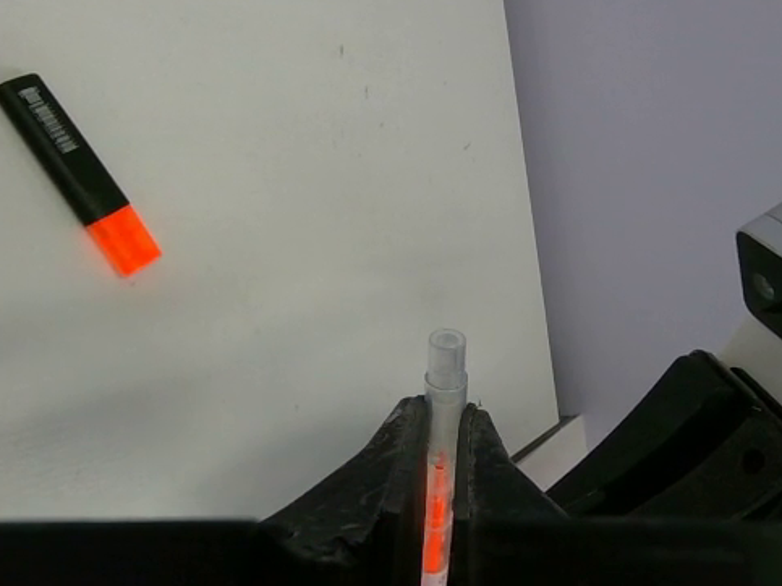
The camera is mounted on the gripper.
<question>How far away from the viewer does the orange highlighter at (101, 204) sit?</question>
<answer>33 centimeters.</answer>
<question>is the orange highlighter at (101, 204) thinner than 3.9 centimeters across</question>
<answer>yes</answer>
